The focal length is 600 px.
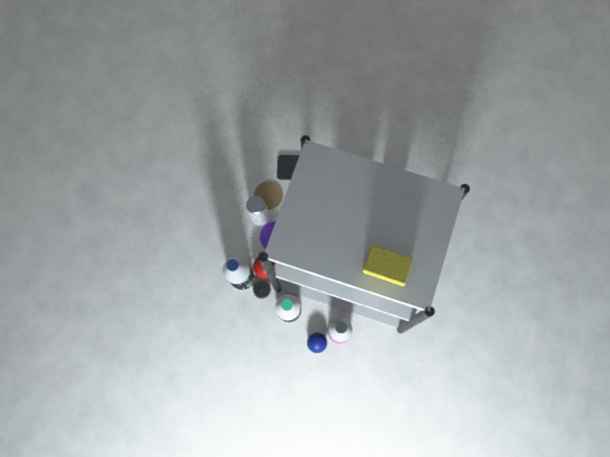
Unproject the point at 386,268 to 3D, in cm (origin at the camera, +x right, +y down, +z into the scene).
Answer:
(16.5, 8.2, 121.9)

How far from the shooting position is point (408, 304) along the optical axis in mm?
1232

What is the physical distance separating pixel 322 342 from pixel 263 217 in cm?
37.9

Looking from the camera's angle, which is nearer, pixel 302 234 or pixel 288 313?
pixel 302 234

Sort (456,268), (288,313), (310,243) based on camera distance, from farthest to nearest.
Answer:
(456,268)
(288,313)
(310,243)

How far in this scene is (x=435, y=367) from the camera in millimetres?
1646

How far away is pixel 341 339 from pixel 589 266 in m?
0.748

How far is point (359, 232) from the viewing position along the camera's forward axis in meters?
1.271

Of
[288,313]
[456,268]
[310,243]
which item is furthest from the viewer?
[456,268]

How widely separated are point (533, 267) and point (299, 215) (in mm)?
793

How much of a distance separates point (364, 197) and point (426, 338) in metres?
0.567

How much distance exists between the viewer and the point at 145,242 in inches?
68.98

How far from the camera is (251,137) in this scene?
182.4cm

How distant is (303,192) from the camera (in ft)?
4.251

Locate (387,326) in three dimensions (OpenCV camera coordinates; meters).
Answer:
(0.229, 0.271, 1.676)

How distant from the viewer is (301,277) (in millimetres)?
1475

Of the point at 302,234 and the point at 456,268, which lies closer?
the point at 302,234

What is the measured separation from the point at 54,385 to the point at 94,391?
11.4cm

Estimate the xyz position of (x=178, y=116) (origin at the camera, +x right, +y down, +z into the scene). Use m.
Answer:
(-0.386, -0.343, 1.847)

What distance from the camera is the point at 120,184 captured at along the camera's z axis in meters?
1.798

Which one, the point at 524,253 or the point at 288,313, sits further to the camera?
the point at 524,253

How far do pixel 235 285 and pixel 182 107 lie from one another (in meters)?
0.610

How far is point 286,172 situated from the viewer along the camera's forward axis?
178.5 centimetres
